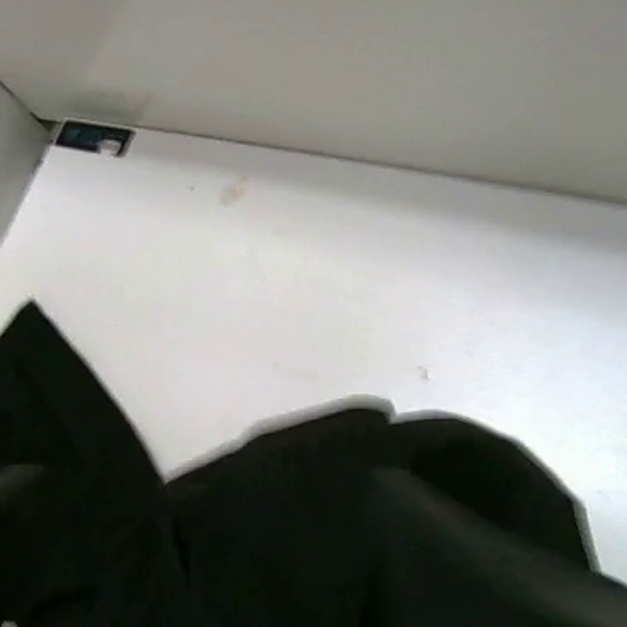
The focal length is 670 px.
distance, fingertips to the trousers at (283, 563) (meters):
0.34
